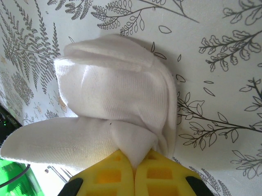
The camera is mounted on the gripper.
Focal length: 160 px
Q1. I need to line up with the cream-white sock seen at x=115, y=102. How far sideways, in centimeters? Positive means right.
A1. -1.1

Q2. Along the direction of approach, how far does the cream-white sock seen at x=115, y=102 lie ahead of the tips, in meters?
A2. 0.012

